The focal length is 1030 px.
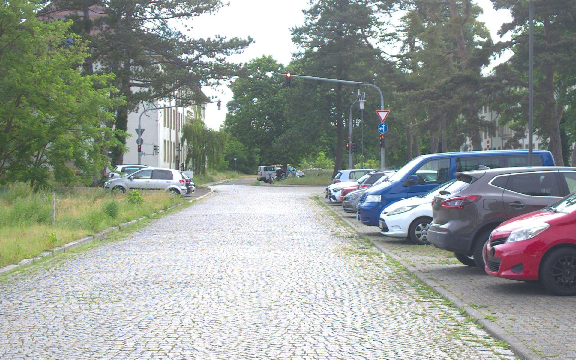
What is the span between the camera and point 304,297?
12128 millimetres

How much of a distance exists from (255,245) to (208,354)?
1191 centimetres

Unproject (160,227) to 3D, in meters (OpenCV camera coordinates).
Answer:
(-3.26, 1.33, 26.66)

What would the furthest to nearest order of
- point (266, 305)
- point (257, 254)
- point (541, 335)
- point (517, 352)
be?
point (257, 254), point (266, 305), point (541, 335), point (517, 352)

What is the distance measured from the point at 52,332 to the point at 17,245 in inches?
344

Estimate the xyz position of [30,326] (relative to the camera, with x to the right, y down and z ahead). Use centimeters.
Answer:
(-247, 145, 995)

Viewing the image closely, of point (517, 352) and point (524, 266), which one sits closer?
point (517, 352)

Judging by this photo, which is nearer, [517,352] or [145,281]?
[517,352]

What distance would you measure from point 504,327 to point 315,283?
3726 mm

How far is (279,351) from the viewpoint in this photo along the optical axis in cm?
857

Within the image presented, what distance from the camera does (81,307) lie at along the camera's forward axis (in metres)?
11.4

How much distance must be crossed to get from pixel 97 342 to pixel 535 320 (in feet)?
15.1

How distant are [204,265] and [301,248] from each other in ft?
14.3

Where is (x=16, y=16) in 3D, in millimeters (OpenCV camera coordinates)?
(-11469, -6731, 43682)

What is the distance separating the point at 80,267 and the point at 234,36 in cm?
5323

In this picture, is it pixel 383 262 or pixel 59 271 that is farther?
pixel 383 262

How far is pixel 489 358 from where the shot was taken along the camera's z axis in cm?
874

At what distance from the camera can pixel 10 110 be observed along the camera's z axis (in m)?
42.9

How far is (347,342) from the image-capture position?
29.9 feet

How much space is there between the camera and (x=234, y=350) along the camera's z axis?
861 centimetres

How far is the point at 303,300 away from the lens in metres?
11.8

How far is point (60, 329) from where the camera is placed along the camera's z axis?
978 cm

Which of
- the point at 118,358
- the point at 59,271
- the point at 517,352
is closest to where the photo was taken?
the point at 118,358
